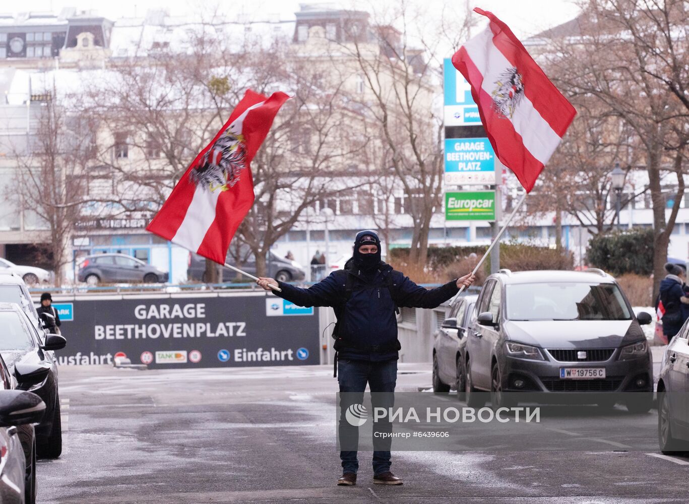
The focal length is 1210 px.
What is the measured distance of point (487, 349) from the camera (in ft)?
48.2

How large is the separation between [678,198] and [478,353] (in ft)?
64.3

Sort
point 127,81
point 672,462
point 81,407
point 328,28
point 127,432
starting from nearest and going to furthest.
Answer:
point 672,462 < point 127,432 < point 81,407 < point 127,81 < point 328,28

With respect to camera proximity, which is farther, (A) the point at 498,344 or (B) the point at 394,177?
(B) the point at 394,177

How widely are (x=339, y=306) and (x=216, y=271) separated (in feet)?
128

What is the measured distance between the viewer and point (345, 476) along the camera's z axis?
8422mm

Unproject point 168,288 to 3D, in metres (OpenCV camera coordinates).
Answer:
(-5.92, 1.21, 40.75)

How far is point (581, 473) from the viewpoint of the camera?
29.4ft

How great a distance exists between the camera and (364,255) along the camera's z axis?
8367 mm

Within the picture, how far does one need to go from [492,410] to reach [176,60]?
1075 inches

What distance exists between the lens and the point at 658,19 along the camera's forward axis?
21.6m

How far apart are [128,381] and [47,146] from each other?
24.3 metres

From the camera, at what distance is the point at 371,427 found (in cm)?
1298

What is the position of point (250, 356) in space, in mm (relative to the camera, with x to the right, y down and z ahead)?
(-2877, 3195, 37281)

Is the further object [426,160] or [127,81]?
[426,160]

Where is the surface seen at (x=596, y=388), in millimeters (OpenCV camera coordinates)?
(2831, 1540, 13672)

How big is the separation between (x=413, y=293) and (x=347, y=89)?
3616 cm

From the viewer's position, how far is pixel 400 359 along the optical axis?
3659cm

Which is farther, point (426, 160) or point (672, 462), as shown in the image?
point (426, 160)

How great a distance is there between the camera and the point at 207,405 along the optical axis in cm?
1745

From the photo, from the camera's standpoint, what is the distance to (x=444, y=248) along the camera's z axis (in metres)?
44.1

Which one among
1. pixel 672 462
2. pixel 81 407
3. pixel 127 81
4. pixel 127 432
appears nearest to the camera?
pixel 672 462

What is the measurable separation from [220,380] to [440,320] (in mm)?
8539
